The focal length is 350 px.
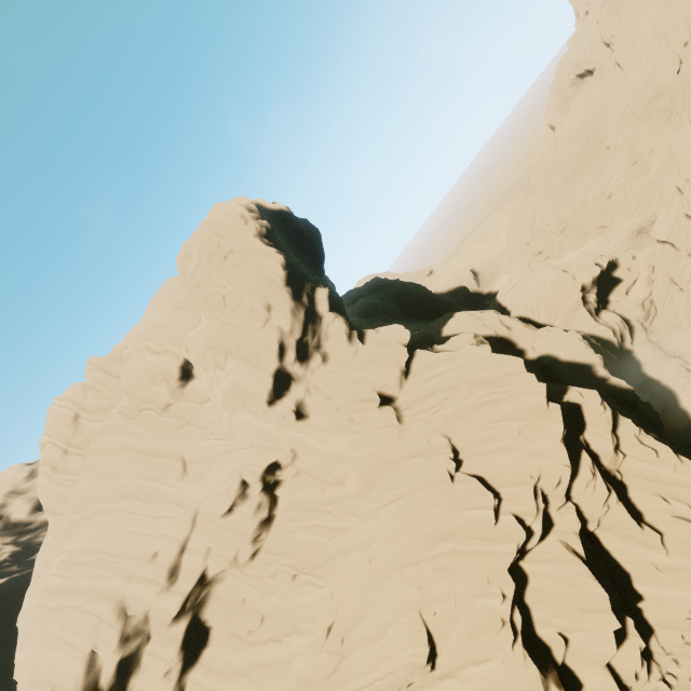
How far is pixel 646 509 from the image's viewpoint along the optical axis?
1844 cm

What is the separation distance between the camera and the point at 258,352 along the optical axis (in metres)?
25.1

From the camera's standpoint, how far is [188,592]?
912 inches

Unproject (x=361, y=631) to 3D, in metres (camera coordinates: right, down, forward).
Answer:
(0.85, 15.43, 18.67)

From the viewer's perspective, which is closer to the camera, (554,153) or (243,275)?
(243,275)

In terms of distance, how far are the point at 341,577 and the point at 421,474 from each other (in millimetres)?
8303

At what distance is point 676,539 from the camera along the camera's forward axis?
56.6 feet

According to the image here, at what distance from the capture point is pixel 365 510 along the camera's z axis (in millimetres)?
22047

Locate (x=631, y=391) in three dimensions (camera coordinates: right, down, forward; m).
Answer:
(21.32, 3.43, 25.80)

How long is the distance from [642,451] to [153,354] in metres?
35.5

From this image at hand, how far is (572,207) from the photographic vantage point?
58.7m

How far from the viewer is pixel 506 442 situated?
18781mm

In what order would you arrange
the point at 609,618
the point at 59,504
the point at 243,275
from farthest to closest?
the point at 59,504 → the point at 243,275 → the point at 609,618

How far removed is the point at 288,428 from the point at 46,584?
19.8 metres

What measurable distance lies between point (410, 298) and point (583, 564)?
142 feet

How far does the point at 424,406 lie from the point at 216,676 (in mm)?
23149

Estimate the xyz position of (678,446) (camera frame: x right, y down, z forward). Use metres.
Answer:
(25.37, 7.69, 26.31)

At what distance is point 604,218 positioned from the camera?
2195 inches

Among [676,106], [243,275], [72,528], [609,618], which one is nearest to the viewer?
[609,618]

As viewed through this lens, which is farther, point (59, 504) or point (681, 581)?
point (59, 504)

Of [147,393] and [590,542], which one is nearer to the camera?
[590,542]

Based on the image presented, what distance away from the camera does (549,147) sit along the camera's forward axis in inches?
2470

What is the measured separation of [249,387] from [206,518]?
9.91m
